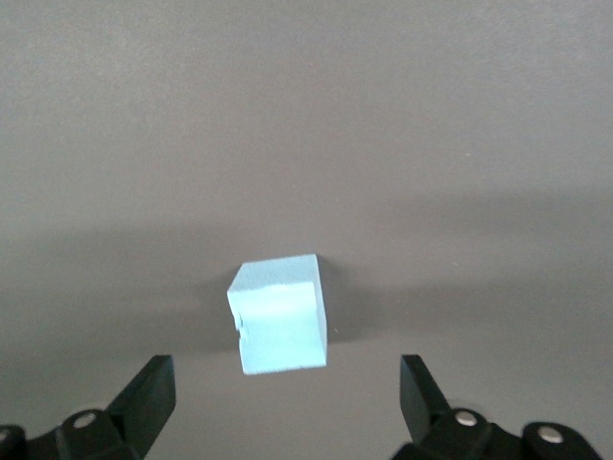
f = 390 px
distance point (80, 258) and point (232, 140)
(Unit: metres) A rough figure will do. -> 0.16
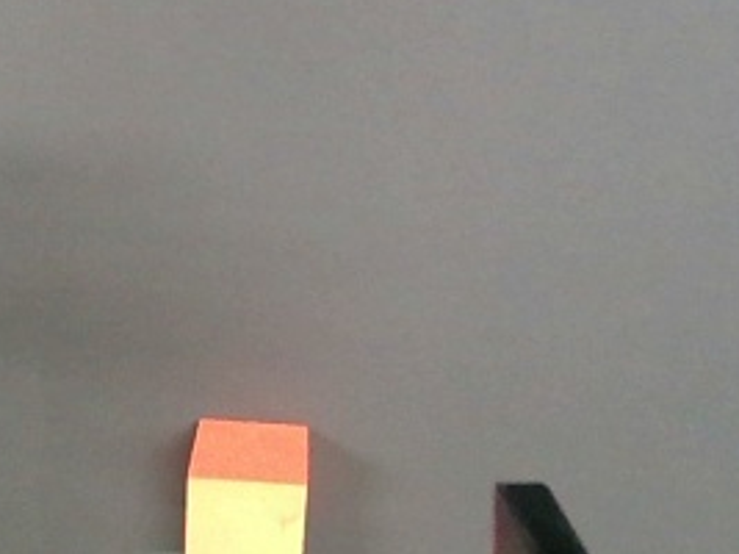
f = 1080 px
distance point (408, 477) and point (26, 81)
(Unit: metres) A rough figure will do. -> 0.30
